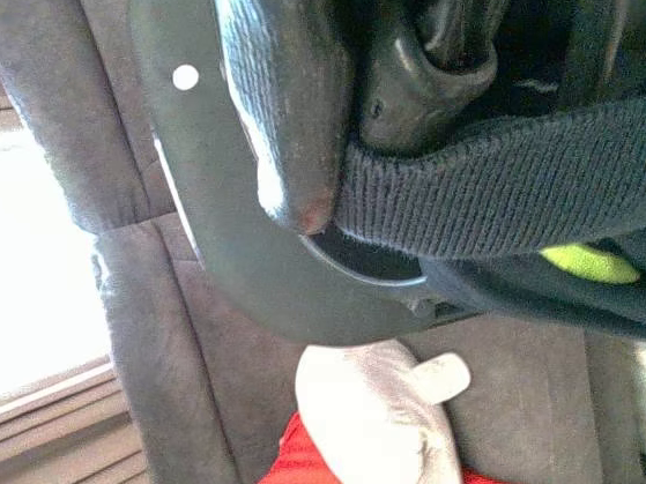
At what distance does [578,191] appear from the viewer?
0.068 m

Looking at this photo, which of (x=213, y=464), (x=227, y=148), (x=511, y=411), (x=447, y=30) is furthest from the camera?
(x=213, y=464)

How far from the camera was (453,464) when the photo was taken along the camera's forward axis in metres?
0.558

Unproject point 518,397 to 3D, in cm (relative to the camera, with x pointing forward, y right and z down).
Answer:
(56.3, 24.2, 19.4)

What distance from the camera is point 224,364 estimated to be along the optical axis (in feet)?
3.033

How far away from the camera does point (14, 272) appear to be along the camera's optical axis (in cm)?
106.6

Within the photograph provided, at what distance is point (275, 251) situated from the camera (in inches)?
15.18

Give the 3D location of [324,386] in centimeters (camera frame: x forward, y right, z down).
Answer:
(66.5, 0.1, 21.0)

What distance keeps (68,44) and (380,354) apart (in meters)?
0.791

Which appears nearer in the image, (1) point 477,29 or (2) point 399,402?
(1) point 477,29

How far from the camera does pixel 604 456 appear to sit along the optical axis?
579 mm

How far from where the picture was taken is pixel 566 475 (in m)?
0.567

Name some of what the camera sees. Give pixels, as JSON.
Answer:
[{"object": "small yellow-green tag", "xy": [586, 262]}]

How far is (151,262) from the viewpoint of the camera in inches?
35.90

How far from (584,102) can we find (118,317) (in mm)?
973

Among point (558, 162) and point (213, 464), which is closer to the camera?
point (558, 162)

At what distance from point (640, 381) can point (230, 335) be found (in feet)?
2.326

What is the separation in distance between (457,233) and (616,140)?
0.026 meters
